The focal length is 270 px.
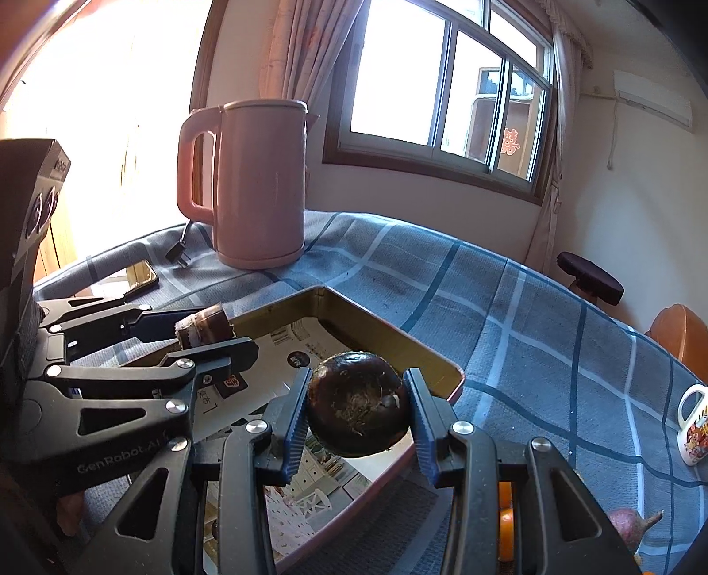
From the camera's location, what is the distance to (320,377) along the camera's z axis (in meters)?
0.099

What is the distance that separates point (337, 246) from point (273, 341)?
21.2 centimetres

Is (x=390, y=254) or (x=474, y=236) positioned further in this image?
(x=474, y=236)

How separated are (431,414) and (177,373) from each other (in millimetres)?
95

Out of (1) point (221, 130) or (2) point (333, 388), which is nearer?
(2) point (333, 388)

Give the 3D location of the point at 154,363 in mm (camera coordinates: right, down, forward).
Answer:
(-137, 40, 143)

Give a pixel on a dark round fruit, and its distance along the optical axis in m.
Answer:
(359,405), 0.090 m

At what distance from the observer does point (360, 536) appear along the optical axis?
108 mm

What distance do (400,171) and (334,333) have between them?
112.8 cm

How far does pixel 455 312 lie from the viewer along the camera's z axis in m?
0.292

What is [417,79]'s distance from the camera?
0.989 m

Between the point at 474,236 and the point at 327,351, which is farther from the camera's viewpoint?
the point at 474,236

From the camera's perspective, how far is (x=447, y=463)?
0.064m

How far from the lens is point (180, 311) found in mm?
135

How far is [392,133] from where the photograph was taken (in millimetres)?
1127

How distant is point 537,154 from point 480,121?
0.701 m

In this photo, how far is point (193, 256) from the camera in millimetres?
352

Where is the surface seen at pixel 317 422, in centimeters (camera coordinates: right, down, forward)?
(-1.4, 4.2, 9.1)
